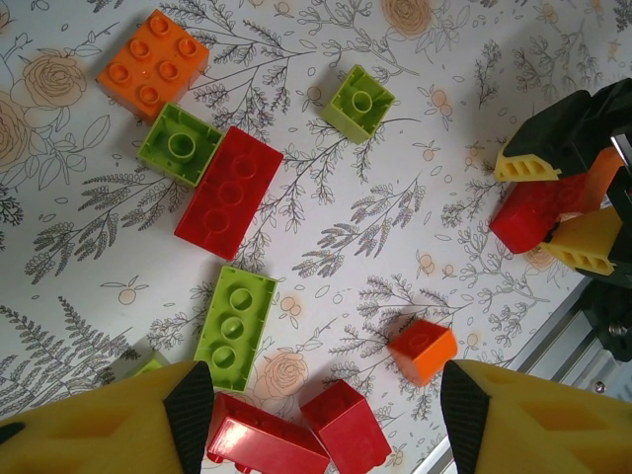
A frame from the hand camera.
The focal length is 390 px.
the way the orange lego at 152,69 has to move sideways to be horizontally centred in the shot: right.
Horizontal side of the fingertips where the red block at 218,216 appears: left
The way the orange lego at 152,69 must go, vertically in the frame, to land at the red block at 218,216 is down.
